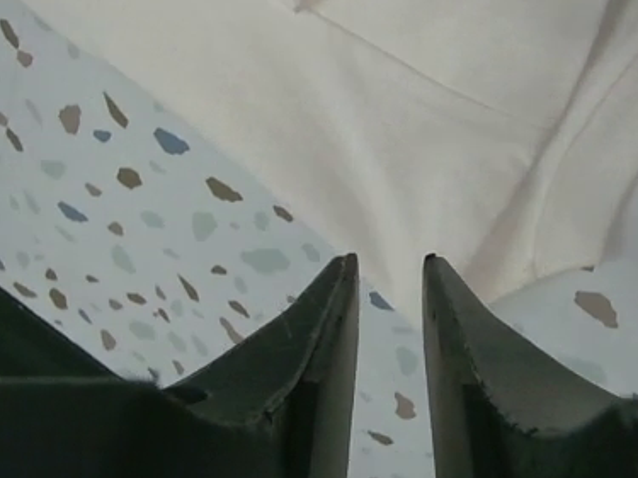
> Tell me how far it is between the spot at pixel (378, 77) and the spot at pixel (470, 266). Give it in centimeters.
My estimate is 8.7 cm.
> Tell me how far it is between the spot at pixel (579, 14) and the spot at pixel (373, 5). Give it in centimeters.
My estimate is 6.6 cm.
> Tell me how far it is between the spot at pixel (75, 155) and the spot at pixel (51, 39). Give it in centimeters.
My estimate is 6.3 cm.
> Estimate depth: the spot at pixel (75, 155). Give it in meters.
0.352 m, roughly.
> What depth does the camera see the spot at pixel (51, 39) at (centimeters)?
Looks like 31.0 cm.
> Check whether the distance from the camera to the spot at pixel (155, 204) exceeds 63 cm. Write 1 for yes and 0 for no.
0
